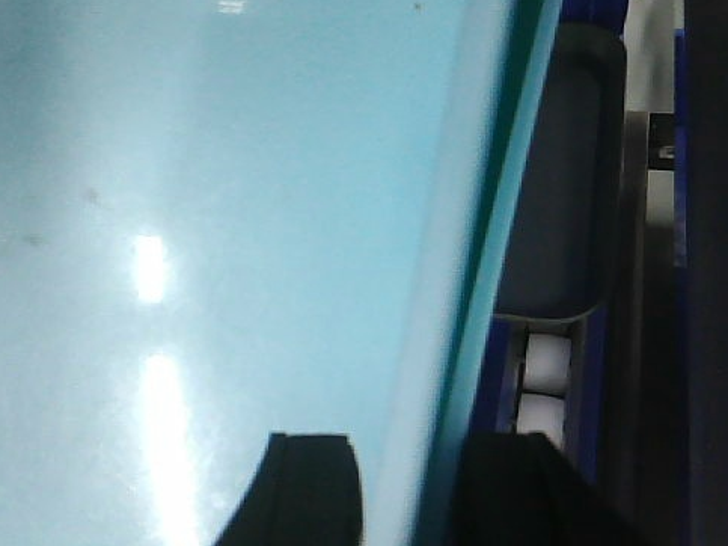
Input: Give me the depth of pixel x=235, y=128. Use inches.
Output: roughly 8 in
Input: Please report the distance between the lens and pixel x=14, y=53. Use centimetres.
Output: roughly 21 cm
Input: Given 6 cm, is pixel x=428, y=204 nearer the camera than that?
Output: nope
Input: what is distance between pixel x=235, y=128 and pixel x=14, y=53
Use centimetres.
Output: roughly 7 cm
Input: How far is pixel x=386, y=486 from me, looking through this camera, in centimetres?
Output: roughly 11 cm
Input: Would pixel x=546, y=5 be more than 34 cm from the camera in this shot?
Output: nope
